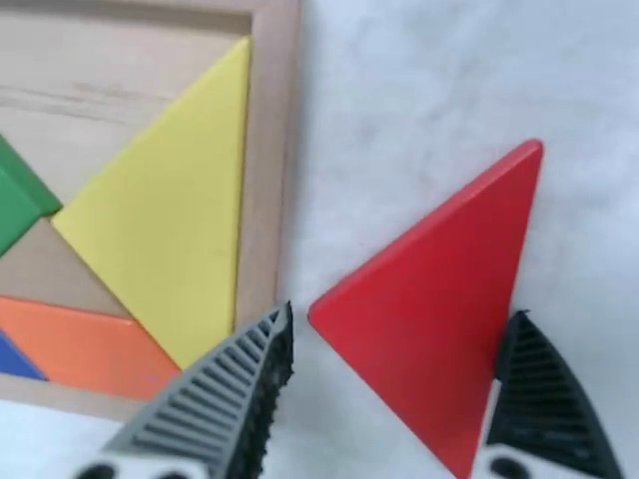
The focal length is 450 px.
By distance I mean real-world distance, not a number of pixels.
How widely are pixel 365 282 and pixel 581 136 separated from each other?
0.204ft

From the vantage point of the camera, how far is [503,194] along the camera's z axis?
110 millimetres

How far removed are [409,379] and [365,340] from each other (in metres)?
0.017

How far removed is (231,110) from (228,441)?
74 mm

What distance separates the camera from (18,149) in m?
0.125

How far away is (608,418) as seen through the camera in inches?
4.93

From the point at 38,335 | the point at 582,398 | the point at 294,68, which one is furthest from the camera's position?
the point at 38,335

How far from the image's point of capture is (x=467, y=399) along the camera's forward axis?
0.419ft

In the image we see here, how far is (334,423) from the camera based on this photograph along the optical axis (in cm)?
13.8

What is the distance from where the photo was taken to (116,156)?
4.81 inches

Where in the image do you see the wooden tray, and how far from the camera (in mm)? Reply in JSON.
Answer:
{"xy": [273, 151], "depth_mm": 114}

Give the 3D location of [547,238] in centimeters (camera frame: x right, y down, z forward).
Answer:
(5.7, -0.1, 11.4)

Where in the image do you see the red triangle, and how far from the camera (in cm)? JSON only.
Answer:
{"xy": [439, 289], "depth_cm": 11.9}

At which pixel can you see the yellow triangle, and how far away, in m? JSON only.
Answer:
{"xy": [170, 220], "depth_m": 0.121}

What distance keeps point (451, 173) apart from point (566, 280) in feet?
0.134

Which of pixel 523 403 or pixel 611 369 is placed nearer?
pixel 523 403

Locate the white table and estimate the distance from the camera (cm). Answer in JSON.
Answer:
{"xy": [449, 81], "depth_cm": 10.6}

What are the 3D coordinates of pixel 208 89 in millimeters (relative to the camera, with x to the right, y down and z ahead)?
(-27, -37, 110)

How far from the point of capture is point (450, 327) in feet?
0.400

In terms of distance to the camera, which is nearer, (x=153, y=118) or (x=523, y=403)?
(x=523, y=403)

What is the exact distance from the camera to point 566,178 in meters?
0.109
